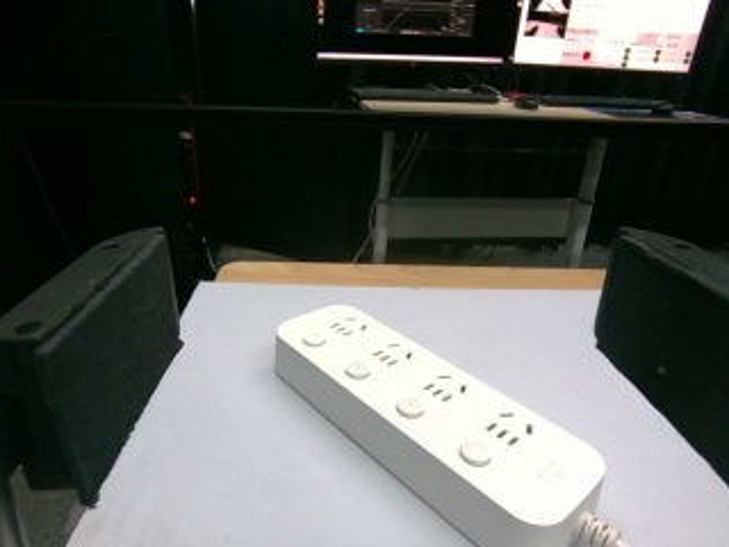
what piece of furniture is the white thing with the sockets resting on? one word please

table

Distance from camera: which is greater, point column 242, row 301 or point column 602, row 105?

point column 602, row 105

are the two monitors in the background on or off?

they're both on, with lit screens.

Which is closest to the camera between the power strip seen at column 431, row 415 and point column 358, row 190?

power strip seen at column 431, row 415

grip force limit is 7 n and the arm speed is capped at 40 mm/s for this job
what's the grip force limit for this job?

7 n

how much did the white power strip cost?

i can't tell its price from a photo.

